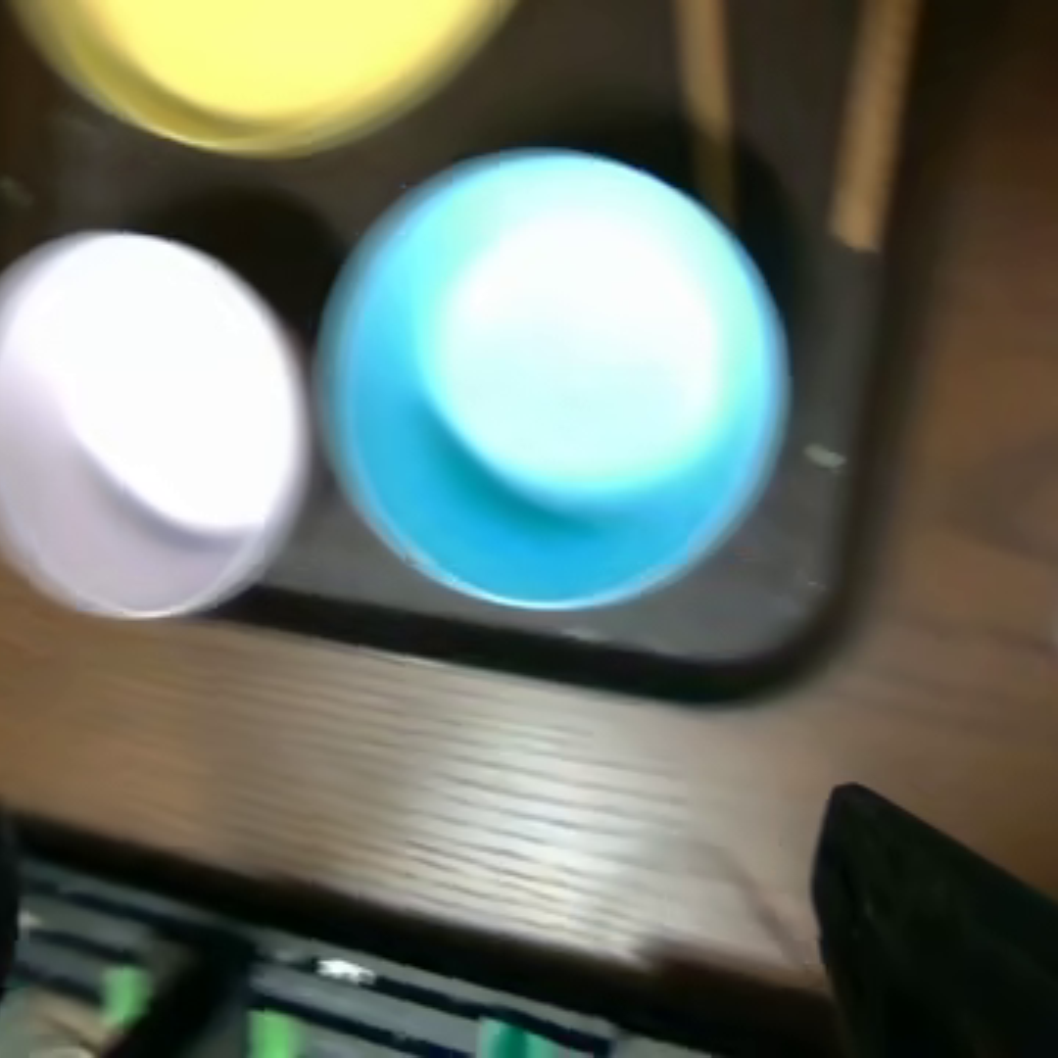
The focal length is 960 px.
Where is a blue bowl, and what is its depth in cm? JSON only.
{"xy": [551, 374], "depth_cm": 29.1}
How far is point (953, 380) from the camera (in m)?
0.261
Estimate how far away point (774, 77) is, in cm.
26.4
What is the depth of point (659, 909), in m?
0.309
